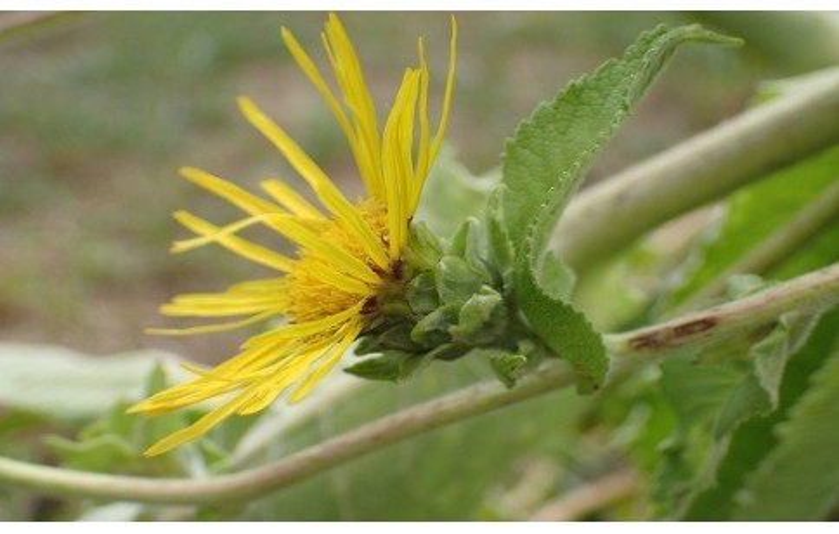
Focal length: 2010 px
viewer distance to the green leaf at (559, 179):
26.9 centimeters
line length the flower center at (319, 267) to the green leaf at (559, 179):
3.4 centimeters
